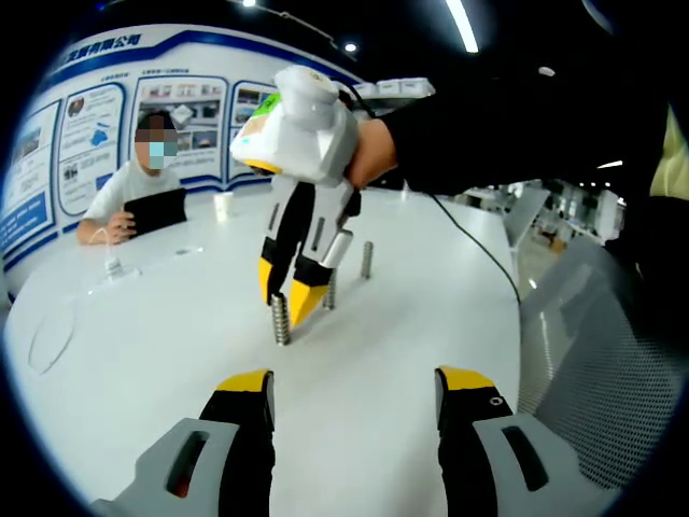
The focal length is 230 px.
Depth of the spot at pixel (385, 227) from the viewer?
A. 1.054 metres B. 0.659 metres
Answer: B. 0.659 metres
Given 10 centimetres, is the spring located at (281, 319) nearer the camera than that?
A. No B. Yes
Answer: A. No
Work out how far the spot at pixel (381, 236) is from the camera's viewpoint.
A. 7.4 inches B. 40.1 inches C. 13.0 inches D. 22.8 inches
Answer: D. 22.8 inches
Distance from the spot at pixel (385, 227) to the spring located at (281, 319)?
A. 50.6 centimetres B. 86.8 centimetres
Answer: A. 50.6 centimetres
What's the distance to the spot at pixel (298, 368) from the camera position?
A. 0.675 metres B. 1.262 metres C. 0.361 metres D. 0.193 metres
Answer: D. 0.193 metres
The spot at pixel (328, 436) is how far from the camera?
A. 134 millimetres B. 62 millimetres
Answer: A. 134 millimetres
